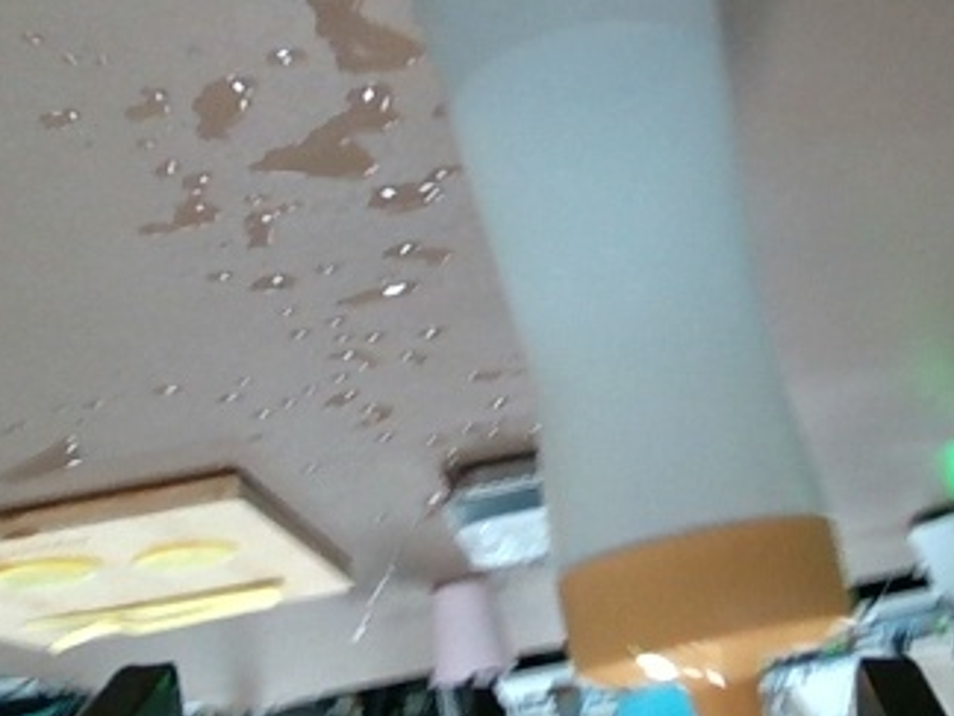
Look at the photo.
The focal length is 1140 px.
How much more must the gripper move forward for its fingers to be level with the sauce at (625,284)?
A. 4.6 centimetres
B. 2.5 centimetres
A.
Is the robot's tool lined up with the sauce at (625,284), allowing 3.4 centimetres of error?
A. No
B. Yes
A.
